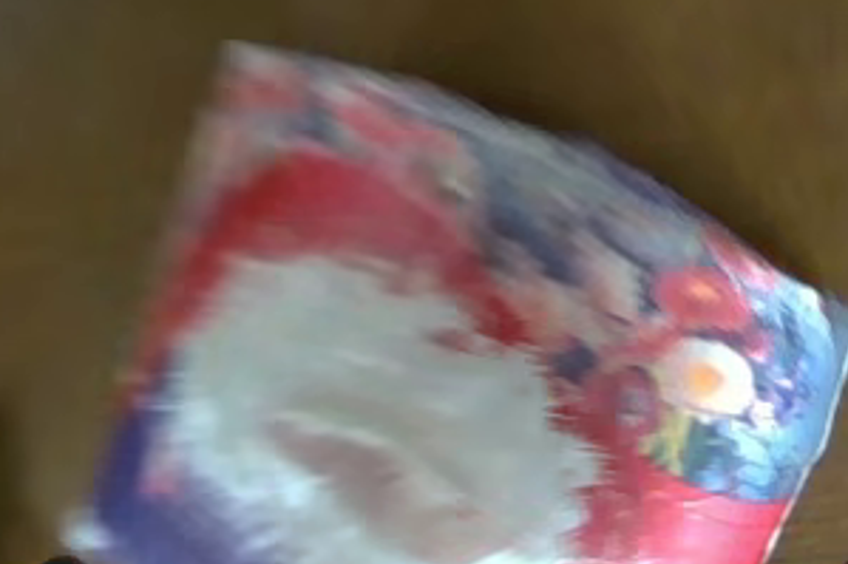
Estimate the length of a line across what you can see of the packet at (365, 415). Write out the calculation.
Physical size ≈ 12.6 cm
Edge pixels: (143, 333), (762, 563)
Apparent size = √((762 - 143)² + (563 - 333)²) = 660 px
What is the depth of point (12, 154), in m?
0.29
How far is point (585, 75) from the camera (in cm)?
21.4
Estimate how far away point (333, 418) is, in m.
0.17
